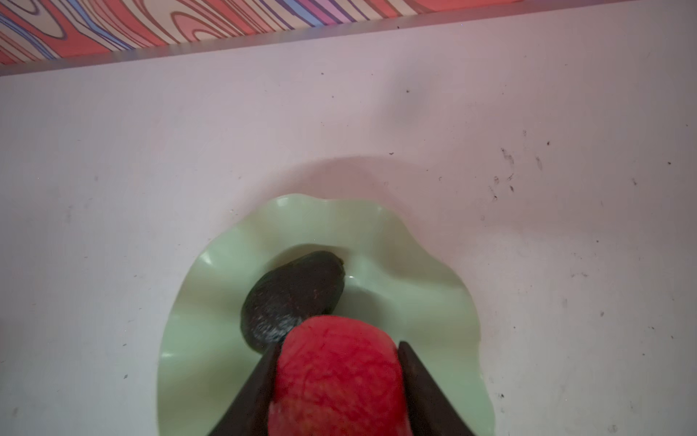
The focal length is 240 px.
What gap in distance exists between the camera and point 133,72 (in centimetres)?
34.0

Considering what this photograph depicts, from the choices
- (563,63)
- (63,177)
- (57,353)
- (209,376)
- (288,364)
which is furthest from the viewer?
(63,177)

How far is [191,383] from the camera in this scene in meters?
0.185

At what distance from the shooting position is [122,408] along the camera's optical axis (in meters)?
0.242

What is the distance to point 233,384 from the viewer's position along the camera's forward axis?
20.3 centimetres

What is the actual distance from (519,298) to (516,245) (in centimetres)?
4.2

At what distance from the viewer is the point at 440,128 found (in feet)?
0.823

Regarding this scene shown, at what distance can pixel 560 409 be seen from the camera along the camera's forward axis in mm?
187

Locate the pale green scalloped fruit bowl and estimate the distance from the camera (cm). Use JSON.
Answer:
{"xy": [211, 302], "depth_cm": 19.9}

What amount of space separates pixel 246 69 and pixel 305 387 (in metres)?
0.339

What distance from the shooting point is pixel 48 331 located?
0.899 feet

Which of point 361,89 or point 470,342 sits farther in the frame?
point 361,89

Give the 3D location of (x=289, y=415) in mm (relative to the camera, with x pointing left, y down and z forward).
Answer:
(14, 55, 72)

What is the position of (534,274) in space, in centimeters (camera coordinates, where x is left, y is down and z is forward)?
(-17.0, 4.6, 20.9)

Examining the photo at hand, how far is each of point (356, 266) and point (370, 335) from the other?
5.14 inches

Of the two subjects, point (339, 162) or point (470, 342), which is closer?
point (470, 342)

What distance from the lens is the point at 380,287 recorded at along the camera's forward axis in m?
0.213

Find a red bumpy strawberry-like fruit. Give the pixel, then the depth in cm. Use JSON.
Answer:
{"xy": [336, 377], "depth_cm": 7.5}
